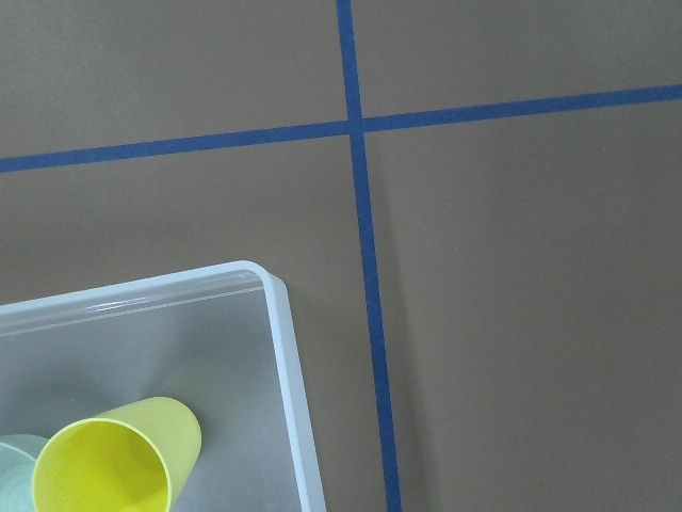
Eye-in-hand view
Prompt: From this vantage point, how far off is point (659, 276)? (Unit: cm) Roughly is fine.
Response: around 33cm

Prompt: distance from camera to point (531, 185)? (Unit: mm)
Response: around 335mm

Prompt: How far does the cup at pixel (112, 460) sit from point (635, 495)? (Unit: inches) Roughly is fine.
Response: around 13in

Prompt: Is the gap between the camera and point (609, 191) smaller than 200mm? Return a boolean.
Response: false

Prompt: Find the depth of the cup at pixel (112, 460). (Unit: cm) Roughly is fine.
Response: around 31cm

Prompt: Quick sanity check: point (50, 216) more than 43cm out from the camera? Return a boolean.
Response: false

